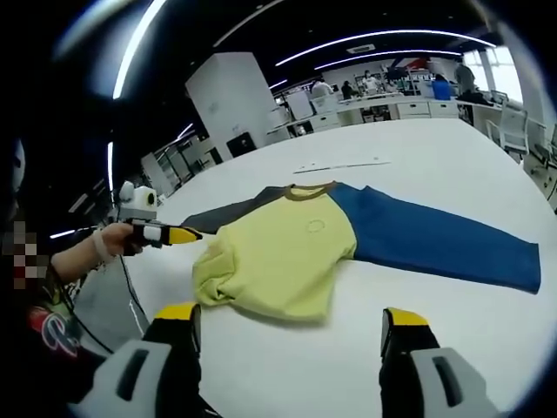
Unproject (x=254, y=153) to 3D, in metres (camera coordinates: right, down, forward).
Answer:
(-0.236, -0.483, 1.209)

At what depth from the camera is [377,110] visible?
3572 millimetres

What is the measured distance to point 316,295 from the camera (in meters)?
0.191

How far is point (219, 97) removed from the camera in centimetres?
240.5

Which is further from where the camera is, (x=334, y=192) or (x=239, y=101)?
(x=239, y=101)

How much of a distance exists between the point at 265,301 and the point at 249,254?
12.4cm

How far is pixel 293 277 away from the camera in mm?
214

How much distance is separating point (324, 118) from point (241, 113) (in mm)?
1394

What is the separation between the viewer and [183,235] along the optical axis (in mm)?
274

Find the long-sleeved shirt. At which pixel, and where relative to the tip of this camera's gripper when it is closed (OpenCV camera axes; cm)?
(278, 252), offset (-2.6, -0.8, 15.5)

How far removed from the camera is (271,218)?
38.6cm

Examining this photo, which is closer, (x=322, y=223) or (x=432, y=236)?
(x=432, y=236)

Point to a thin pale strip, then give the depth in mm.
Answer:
(338, 165), 496 mm

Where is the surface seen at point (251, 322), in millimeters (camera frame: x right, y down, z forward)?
(-47, 128, 206)

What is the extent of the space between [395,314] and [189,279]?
1.216 feet

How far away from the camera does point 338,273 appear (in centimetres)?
22.0

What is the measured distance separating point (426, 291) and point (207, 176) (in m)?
1.498

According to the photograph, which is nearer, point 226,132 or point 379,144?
point 379,144

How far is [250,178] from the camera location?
71.8cm
